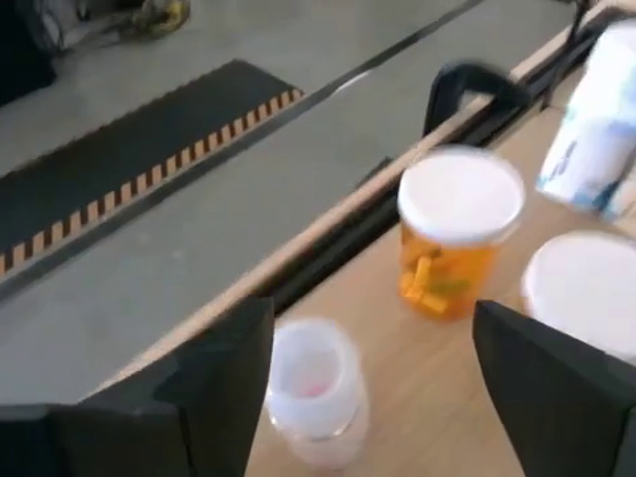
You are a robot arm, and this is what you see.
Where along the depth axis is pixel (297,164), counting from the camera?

The depth is 174.8 centimetres.

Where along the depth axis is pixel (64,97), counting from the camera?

The depth is 229.7 centimetres.

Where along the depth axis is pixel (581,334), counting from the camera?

The depth is 12.5 centimetres.

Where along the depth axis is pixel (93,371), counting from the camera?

The depth is 119.4 centimetres.

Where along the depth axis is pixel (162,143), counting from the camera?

The depth is 194.4 centimetres.

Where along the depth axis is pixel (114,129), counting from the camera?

The depth is 206.0 centimetres.

